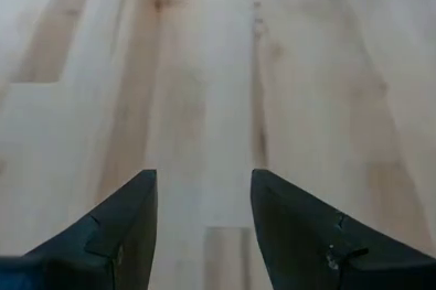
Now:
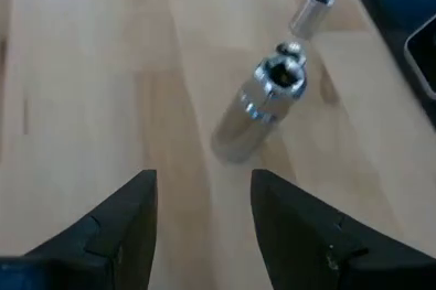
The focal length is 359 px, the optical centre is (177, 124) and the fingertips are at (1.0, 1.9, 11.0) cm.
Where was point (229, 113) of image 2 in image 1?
out of view
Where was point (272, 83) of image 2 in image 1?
out of view
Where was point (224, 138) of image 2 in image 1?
out of view
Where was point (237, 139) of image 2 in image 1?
out of view
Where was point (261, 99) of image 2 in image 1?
out of view
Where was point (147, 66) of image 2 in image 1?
[371, 157]
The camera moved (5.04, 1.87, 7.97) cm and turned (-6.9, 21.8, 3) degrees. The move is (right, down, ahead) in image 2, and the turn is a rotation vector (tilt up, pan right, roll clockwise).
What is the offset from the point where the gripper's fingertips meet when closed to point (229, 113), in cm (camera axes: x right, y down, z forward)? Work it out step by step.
In image 1: out of view, so can't triangulate
Estimated depth ≈ 15.6 cm
Right of the camera = (x - centre x) · depth / focal length = (229 - 177) · 15.6 / 359 = 2.3 cm
Down from the camera = (y - centre y) · depth / focal length = (113 - 124) · 15.6 / 359 = -0.5 cm
From the fingertips = (right, down, depth) - fingertips = (2.3, -0.5, 15.6) - (1.0, 1.9, 11.0) = (1.3, -2.4, 4.6) cm
Between the fingers? no
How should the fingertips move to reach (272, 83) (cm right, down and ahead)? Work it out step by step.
In image 1: out of view, so can't triangulate
Estimated depth ≈ 12.7 cm
Right of the camera = (x - centre x) · depth / focal length = (272 - 177) · 12.7 / 359 = 3.4 cm
Down from the camera = (y - centre y) · depth / focal length = (83 - 124) · 12.7 / 359 = -1.5 cm
From the fingertips = (right, down, depth) - fingertips = (3.4, -1.5, 12.7) - (1.0, 1.9, 11.0) = (2.4, -3.4, 1.7) cm
Between the fingers? no
